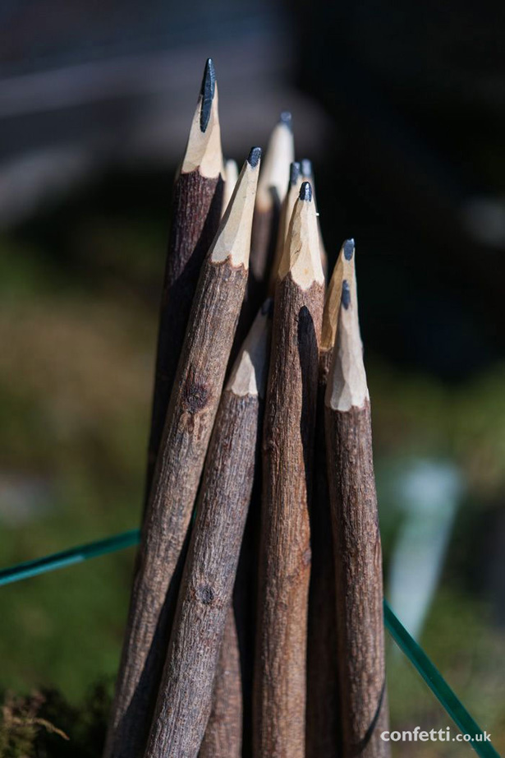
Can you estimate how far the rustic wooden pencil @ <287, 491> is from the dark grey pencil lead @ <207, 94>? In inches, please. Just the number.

3.0

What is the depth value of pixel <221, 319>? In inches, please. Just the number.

9.2

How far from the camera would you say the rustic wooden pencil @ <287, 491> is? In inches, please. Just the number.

9.3

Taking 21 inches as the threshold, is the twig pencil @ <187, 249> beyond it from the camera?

No.

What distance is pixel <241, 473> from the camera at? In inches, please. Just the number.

9.4

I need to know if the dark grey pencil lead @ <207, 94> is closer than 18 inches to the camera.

Yes.

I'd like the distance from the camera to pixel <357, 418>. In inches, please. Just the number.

8.9

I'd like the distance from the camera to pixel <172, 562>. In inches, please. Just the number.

9.7

